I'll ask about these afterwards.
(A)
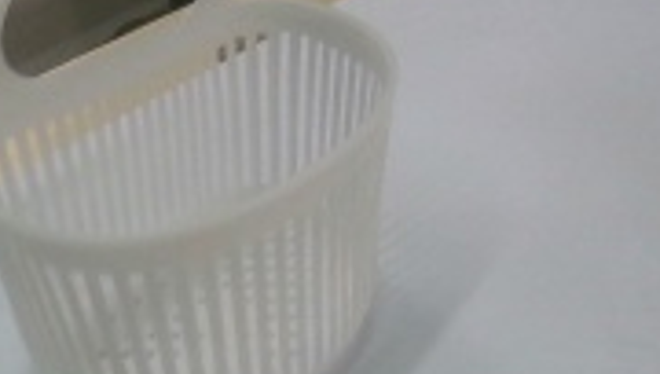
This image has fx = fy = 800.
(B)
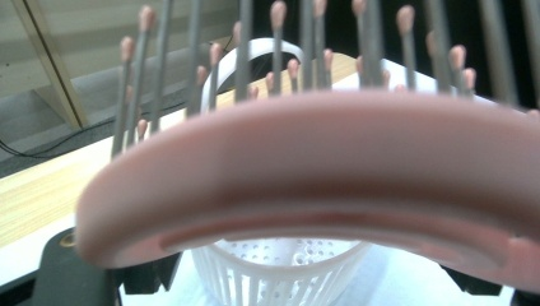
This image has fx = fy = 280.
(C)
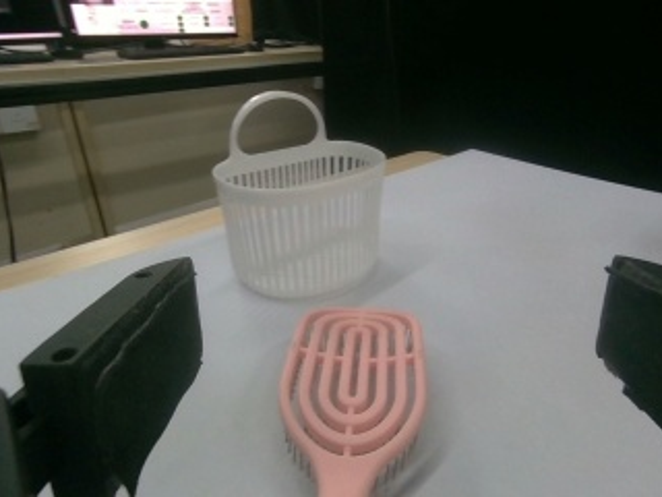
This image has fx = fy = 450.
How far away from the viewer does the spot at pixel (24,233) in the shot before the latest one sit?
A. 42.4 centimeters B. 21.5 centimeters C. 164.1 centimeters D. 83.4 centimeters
B
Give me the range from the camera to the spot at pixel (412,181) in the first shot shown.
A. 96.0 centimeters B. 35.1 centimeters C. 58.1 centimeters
B
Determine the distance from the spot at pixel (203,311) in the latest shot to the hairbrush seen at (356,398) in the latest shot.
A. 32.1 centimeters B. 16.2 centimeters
B
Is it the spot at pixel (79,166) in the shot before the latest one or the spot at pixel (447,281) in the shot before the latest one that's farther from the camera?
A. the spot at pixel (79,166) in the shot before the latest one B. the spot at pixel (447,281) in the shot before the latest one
A
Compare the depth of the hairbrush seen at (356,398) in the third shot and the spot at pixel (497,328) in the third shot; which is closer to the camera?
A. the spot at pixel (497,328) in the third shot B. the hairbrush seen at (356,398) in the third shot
B
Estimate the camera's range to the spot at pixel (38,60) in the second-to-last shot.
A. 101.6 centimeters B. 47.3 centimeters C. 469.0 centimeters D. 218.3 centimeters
A
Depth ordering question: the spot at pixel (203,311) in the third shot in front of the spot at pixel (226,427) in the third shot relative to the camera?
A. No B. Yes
A
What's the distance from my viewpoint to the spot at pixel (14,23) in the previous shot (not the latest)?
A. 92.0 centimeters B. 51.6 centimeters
A
